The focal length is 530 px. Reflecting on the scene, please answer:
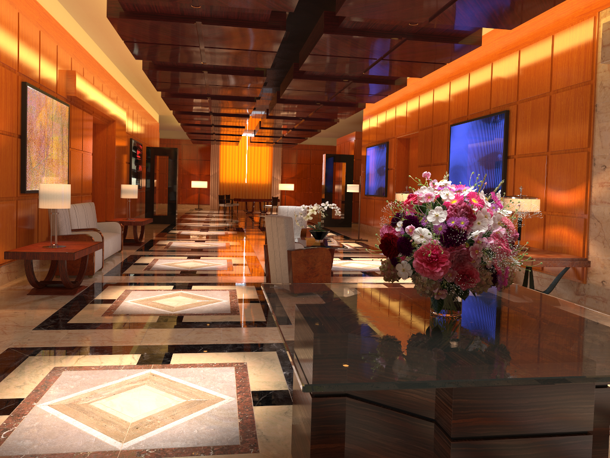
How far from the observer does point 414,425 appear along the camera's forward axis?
6.32ft

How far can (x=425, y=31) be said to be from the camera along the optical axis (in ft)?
22.4

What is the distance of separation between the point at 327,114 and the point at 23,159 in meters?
8.59

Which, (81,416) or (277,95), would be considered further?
(277,95)

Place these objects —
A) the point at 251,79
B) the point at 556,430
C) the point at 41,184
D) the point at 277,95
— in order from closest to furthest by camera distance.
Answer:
the point at 556,430, the point at 41,184, the point at 251,79, the point at 277,95

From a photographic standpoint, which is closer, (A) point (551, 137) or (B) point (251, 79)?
(A) point (551, 137)

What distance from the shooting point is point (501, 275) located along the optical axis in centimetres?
236

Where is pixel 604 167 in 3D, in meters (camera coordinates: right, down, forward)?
(3.45, -0.47, 6.08)

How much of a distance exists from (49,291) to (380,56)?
218 inches

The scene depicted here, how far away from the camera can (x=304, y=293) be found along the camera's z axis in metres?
2.81

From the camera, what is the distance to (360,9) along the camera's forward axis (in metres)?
5.81

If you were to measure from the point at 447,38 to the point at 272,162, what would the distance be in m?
22.4

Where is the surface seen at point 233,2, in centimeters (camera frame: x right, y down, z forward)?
(-77, -221, 568)

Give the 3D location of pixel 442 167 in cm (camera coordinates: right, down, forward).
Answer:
(272, -80, 1042)

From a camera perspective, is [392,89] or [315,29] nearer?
[315,29]

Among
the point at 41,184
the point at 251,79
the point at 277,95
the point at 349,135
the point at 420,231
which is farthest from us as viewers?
the point at 349,135

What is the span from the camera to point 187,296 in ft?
20.4

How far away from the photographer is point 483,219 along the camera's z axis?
220 cm

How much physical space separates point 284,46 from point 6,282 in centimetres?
675

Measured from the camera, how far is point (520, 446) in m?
1.78

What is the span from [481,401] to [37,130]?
23.8 ft

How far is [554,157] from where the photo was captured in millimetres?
6923

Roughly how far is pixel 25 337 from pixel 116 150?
28.3 ft
